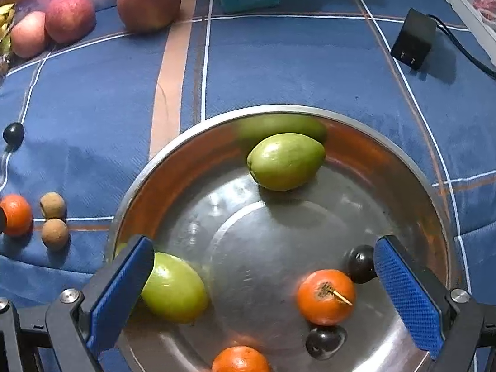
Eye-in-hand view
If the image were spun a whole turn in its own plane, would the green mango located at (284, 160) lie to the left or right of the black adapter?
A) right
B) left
B)

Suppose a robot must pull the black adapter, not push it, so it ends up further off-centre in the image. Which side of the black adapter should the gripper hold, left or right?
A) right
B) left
A)

